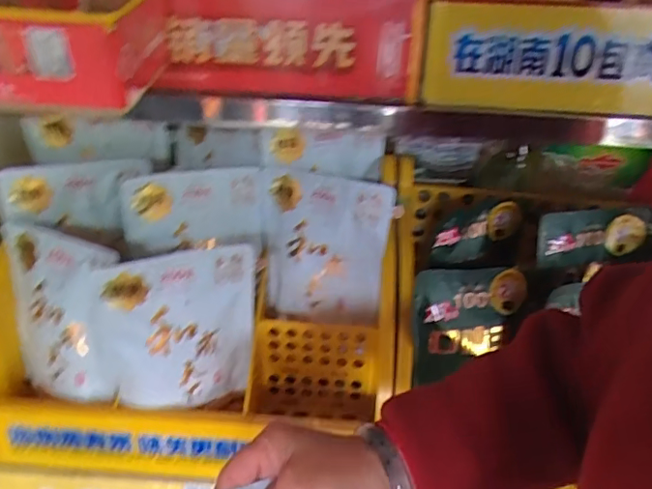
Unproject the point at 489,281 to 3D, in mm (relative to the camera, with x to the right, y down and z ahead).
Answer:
(190, 43, 638)

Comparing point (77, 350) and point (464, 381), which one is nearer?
point (464, 381)

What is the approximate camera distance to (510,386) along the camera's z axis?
376 millimetres

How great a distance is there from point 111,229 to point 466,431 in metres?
0.509

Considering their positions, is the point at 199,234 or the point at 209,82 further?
the point at 199,234

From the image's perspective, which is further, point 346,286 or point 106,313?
point 346,286

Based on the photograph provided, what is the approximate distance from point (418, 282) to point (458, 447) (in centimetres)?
24.9

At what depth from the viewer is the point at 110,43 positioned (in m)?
0.336

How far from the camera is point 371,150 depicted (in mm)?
705

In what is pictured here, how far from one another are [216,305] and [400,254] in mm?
229

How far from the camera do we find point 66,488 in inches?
26.83

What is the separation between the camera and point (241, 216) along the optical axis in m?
0.691

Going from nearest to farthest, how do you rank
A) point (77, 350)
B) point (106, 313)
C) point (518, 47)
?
point (518, 47)
point (106, 313)
point (77, 350)

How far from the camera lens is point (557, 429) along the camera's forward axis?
370 millimetres

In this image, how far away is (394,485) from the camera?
0.346 m

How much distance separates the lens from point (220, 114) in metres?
0.513

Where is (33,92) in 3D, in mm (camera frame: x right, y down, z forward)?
(-207, -108, 388)

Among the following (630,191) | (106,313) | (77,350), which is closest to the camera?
(106,313)

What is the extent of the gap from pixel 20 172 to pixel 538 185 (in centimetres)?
69.4

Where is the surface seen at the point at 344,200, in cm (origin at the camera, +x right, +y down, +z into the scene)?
(2.3, -5.3, 65.9)

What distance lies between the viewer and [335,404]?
726mm

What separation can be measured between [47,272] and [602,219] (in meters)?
0.677

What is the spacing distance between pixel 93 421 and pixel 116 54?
18.02 inches
